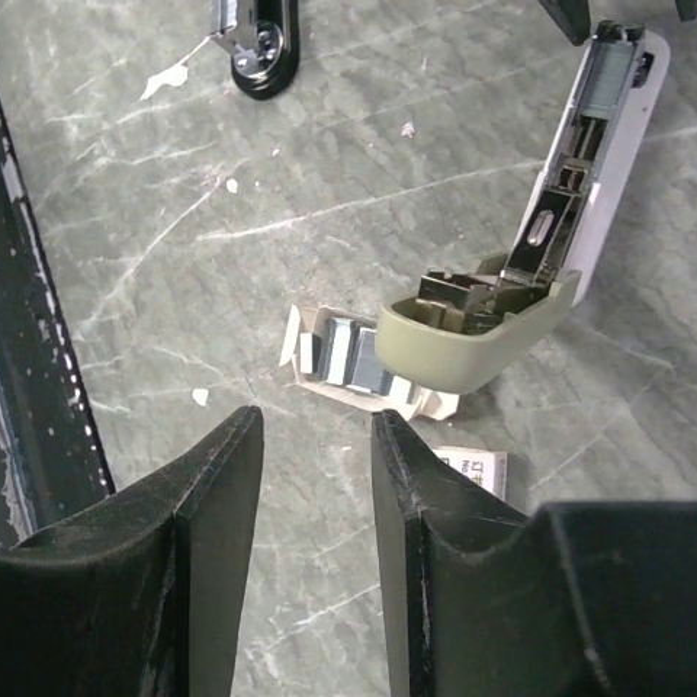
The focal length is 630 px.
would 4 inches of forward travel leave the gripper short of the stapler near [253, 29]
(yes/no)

Yes

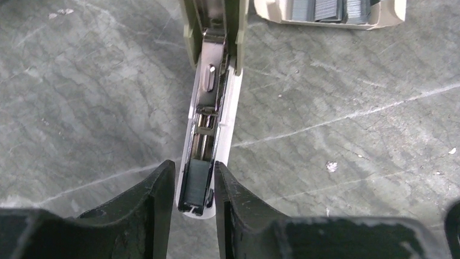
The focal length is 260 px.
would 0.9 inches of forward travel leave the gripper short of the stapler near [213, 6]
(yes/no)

Yes

